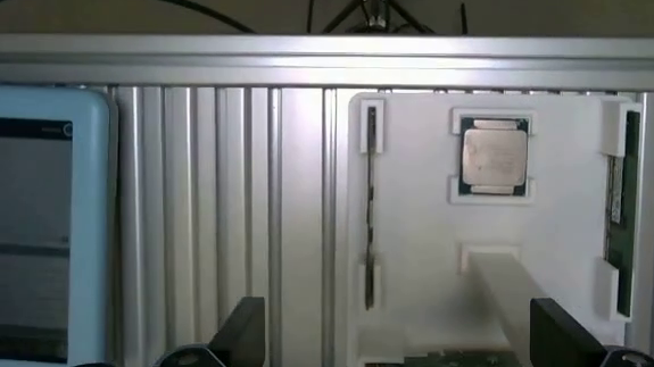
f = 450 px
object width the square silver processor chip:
4.3 centimetres.
